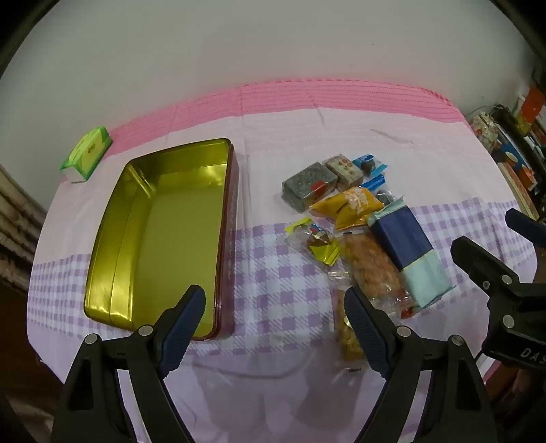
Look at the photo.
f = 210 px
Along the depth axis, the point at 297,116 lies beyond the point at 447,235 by 0.133 m.
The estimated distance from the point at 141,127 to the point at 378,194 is 0.514 m.
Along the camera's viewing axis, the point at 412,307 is 0.165 m out.
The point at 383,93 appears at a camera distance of 0.386 m.
